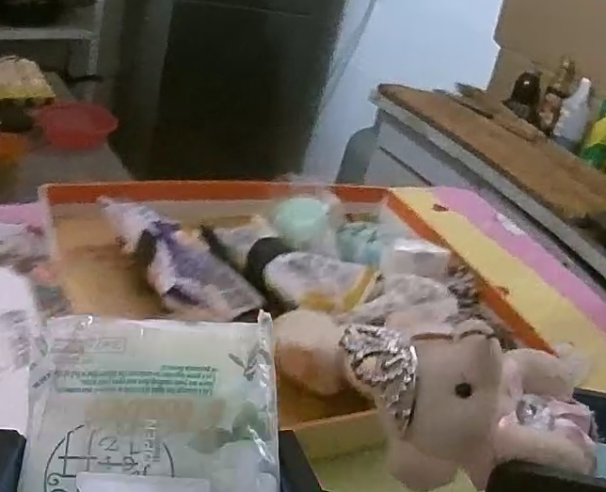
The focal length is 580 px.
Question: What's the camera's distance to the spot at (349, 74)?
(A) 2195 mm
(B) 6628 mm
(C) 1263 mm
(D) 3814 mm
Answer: A

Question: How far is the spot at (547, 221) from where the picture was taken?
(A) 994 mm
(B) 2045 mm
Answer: A

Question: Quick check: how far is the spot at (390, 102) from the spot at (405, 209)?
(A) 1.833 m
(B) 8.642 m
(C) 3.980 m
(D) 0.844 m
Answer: D

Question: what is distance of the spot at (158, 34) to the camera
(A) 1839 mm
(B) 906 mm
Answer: A

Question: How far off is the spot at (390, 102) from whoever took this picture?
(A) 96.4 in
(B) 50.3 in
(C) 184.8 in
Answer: B

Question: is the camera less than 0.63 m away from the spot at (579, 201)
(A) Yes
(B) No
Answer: B

